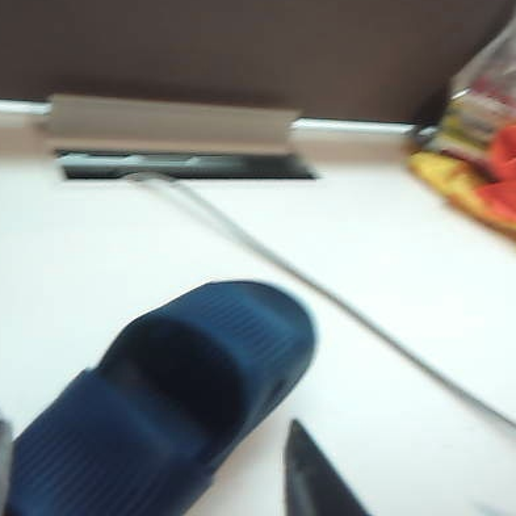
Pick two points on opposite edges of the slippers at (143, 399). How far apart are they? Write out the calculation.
True span: about 10.3 cm
Edge pixels: (101, 359), (217, 469)
Apparent span = sqrt((217 - 101)^2 + (469 - 359)^2) = 160 px
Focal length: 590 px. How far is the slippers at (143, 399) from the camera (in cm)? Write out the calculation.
Distance from the camera = focal length * true span / apparent span = 590 * 10.3 / 160 = 38.0 cm
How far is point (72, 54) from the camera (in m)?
0.708
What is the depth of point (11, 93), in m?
0.715
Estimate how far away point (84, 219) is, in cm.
62.4
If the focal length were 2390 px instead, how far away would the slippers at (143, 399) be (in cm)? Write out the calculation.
Distance from the camera = focal length * true span / apparent span = 2390 * 10.3 / 160 = 153.9 cm
